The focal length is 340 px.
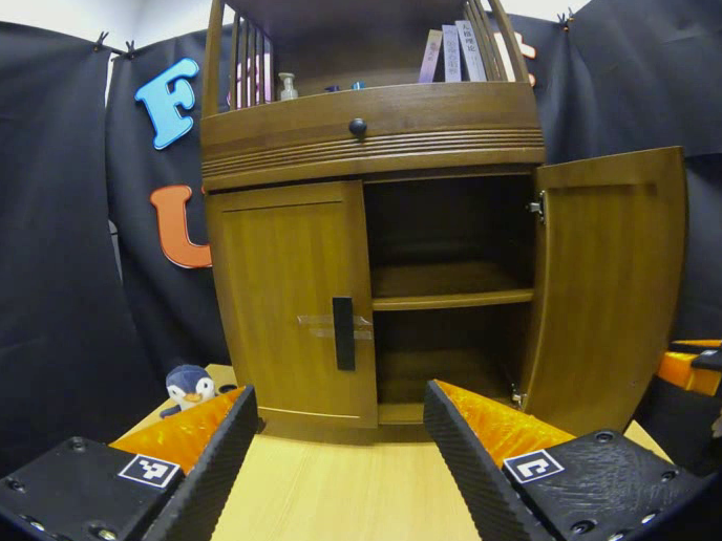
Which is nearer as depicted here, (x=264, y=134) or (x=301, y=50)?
(x=264, y=134)

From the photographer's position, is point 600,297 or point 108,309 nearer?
point 600,297

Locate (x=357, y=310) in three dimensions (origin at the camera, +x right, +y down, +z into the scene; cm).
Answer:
(-0.5, 7.0, 50.6)

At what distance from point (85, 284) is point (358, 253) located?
84.9 cm

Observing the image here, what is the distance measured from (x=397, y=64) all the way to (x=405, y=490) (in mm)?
1051

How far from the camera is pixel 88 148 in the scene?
72.6 cm

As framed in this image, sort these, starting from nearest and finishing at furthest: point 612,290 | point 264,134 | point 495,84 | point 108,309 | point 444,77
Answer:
point 612,290 < point 495,84 < point 264,134 < point 444,77 < point 108,309

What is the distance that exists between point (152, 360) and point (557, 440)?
1.232 metres

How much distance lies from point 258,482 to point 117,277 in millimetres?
804

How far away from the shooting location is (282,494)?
1.504 feet

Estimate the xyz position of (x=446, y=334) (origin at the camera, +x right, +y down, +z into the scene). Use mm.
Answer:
(226, 196, 855)

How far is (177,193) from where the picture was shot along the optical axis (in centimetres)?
89.1

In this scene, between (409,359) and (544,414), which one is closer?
(544,414)

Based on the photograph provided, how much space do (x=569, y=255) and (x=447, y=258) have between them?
1.405ft

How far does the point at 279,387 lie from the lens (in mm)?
584

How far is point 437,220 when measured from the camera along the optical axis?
2.556ft

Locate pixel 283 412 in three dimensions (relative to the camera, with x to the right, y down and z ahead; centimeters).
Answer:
(-14.8, 32.4, 60.2)

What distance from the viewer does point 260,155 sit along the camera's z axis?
466mm

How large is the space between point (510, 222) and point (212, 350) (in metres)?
0.958

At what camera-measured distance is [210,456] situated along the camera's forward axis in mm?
86

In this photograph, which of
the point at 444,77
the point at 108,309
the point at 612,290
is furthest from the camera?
the point at 108,309

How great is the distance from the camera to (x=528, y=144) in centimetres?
40.1

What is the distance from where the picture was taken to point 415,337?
864 mm
